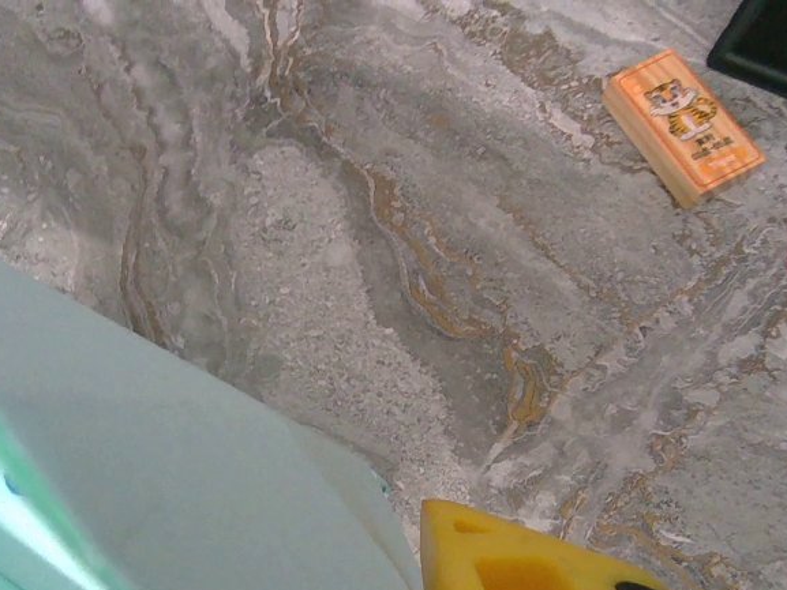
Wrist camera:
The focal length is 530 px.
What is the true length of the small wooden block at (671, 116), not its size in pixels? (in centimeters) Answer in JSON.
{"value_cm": 6.0}
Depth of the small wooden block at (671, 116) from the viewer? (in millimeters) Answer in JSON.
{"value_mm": 203}
